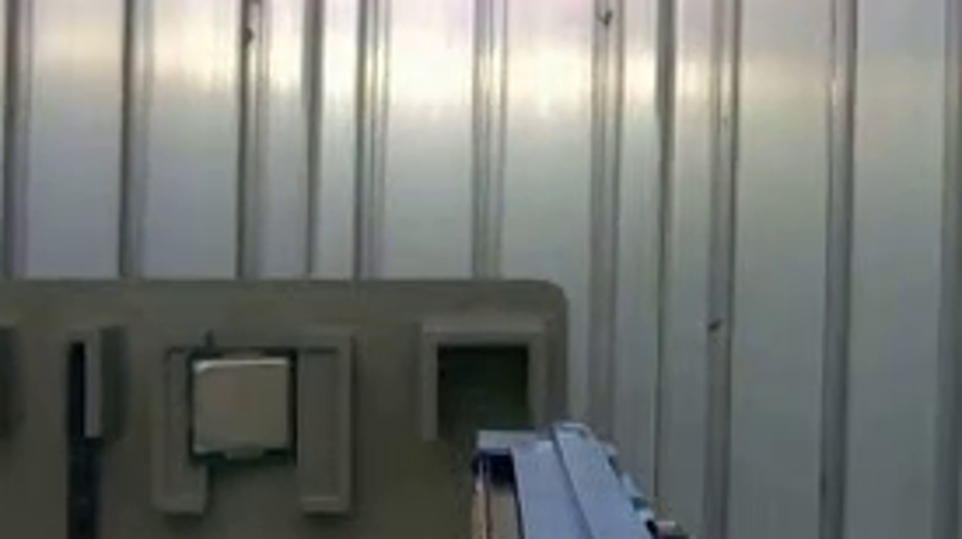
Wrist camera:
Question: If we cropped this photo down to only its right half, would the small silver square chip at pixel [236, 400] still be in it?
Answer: no

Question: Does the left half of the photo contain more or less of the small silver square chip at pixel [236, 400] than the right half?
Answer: more

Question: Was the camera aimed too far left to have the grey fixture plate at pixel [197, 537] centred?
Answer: no

